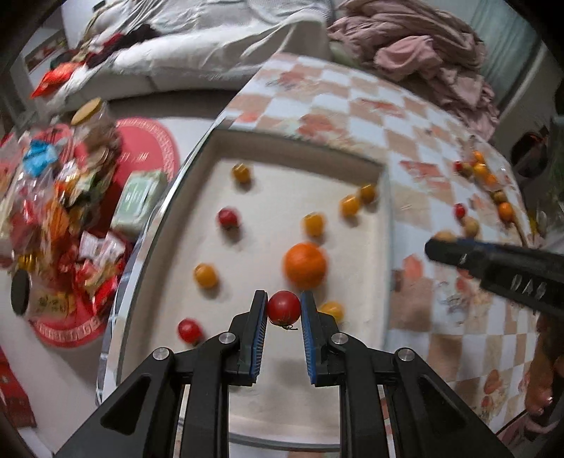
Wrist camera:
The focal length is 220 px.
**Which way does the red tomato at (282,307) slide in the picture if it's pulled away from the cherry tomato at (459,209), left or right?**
Left.

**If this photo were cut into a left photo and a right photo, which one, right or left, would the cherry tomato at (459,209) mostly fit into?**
Right.

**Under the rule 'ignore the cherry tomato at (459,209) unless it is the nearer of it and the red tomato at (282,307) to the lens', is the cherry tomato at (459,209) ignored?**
Yes.

